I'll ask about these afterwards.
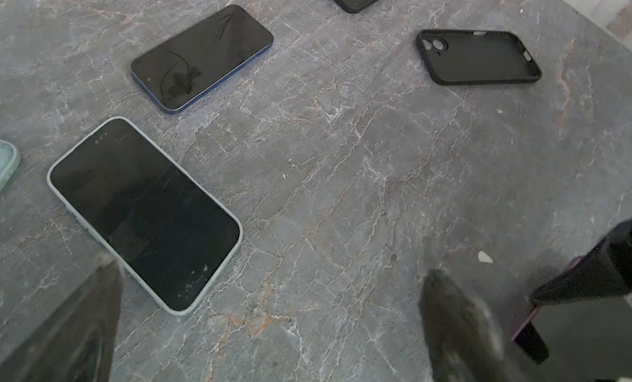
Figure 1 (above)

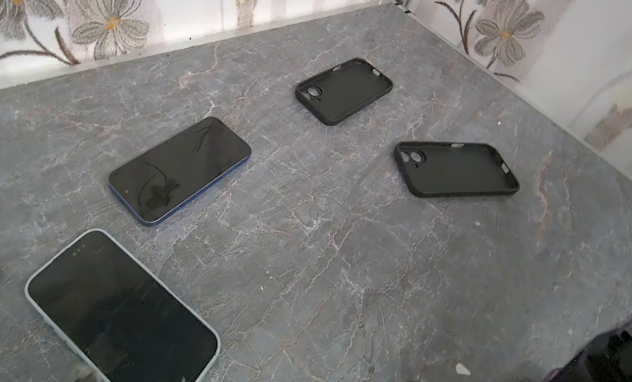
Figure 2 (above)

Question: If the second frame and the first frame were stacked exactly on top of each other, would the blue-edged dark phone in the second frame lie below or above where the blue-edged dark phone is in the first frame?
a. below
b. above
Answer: a. below

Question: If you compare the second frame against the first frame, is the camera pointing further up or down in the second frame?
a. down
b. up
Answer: b. up

